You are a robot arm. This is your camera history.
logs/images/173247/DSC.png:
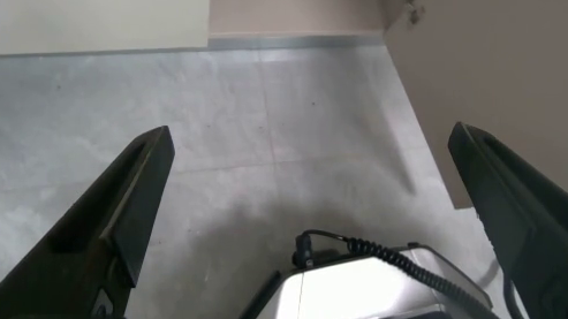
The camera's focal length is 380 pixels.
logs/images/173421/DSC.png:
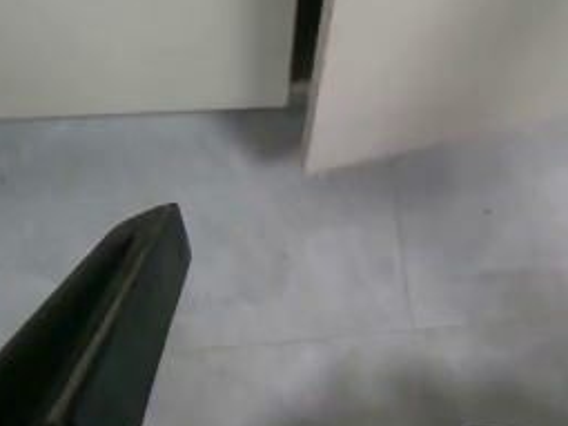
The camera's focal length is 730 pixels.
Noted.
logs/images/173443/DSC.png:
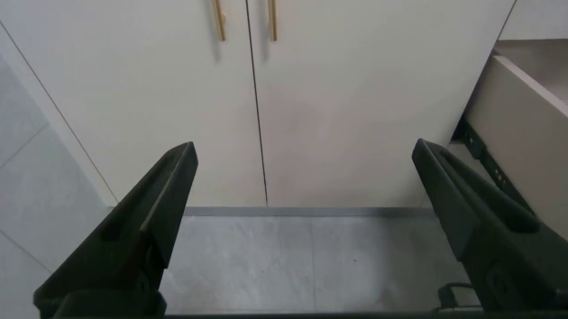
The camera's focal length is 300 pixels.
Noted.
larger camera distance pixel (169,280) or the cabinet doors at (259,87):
pixel (169,280)
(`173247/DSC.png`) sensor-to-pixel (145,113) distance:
0.757m
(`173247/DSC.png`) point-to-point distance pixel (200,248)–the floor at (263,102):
0.331m
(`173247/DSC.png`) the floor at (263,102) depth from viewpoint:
0.823m
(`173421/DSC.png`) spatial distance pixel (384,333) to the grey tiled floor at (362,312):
0.033m
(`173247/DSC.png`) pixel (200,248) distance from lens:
0.735m
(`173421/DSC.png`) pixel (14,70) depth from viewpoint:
0.626m
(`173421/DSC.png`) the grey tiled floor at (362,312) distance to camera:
0.783m
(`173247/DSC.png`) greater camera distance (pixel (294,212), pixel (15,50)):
pixel (294,212)
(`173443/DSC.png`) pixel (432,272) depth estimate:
0.733m
